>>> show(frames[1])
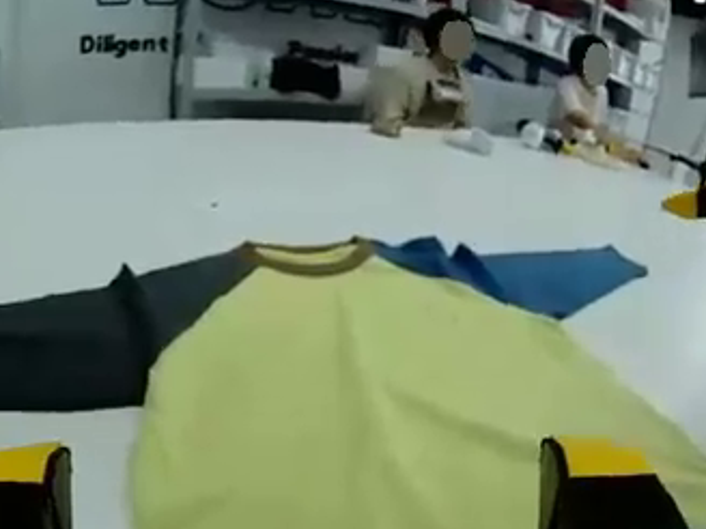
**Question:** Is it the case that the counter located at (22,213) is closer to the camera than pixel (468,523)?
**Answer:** no

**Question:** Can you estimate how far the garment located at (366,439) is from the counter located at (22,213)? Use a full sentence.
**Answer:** A straight line from the counter located at (22,213) to the garment located at (366,439) would be 0.472 meters long.

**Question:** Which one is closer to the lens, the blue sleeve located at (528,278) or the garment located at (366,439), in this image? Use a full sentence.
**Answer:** Of the two, the blue sleeve located at (528,278) and the garment located at (366,439), the one nearest the camera is the garment.

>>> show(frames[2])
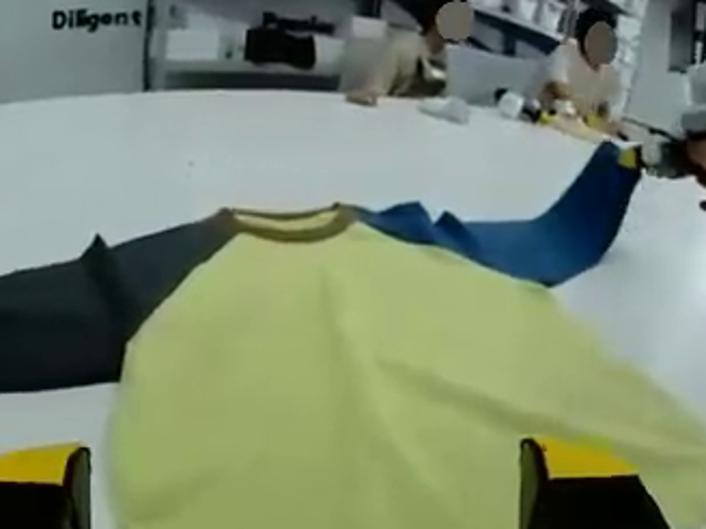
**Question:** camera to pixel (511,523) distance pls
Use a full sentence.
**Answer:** Relative to the camera, pixel (511,523) sits at a depth of 0.190 meters.

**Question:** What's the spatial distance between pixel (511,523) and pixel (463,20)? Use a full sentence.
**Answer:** The estimated distance from pixel (463,20) to pixel (511,523) is 2.087 meters.

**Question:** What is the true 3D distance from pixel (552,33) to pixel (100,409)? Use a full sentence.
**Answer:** Pixel (552,33) and pixel (100,409) sit about 3.684 meters from each other.

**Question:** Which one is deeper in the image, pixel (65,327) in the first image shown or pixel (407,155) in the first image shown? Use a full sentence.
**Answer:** Checking pixel (407,155) in the first image shown against pixel (65,327) in the first image shown, the farther from the camera turns out to be pixel (407,155) in the first image shown.

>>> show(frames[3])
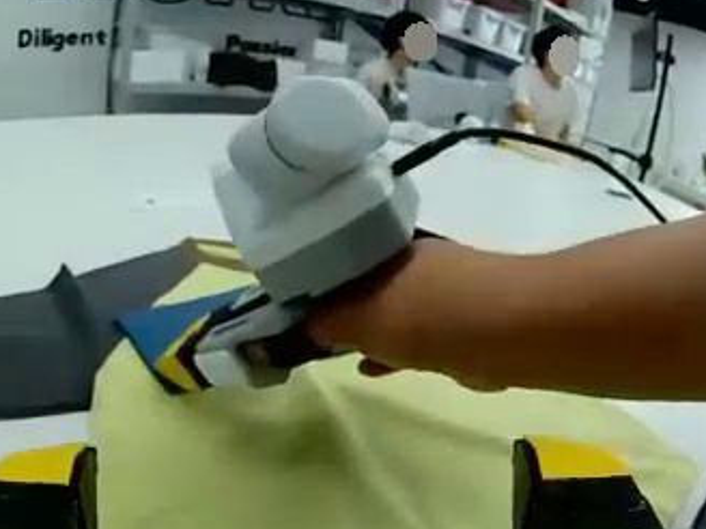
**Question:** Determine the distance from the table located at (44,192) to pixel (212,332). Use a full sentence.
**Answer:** The distance of the table located at (44,192) from pixel (212,332) is about 0.421 meters.

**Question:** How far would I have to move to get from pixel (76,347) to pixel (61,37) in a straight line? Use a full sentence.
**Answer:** A string stretched from pixel (76,347) to pixel (61,37) would measure 2.489 meters.

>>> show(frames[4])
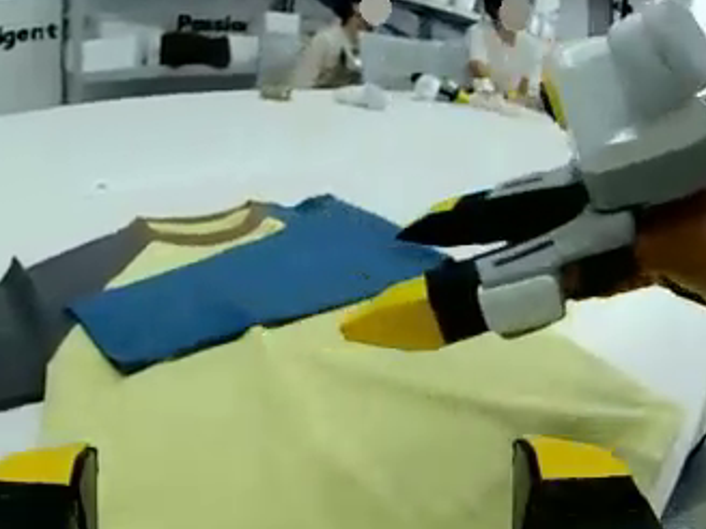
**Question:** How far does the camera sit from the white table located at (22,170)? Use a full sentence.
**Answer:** The distance between the camera and the white table located at (22,170) comes out to 0.495 meters.

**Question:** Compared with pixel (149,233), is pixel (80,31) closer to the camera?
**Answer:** no

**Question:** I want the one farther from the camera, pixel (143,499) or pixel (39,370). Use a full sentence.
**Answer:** In terms of distance to the camera, between pixel (143,499) and pixel (39,370) the larger belongs to pixel (39,370).

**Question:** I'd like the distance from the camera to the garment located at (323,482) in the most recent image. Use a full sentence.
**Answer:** The camera is separated from the garment located at (323,482) in the most recent image by 0.204 meters.

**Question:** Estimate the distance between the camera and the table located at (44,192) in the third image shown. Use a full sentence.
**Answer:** Seen from the camera, the table located at (44,192) in the third image shown lies at a depth of 0.475 meters.

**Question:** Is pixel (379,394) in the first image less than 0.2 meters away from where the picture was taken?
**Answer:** no

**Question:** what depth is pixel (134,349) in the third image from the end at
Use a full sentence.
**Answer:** The image puts pixel (134,349) in the third image from the end at a depth of 0.245 meters.

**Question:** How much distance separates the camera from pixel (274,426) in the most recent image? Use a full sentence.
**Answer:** Pixel (274,426) in the most recent image appears at a camera distance of 0.231 meters.

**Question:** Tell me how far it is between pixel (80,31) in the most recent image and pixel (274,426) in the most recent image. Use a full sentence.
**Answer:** The Euclidean distance from pixel (80,31) in the most recent image to pixel (274,426) in the most recent image measures 2.056 meters.

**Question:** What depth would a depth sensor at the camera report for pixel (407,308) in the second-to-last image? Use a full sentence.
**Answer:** Pixel (407,308) in the second-to-last image has a depth from the camera of 0.173 meters.

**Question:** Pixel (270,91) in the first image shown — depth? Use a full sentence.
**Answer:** The camera sees pixel (270,91) in the first image shown at a depth of 2.059 meters.

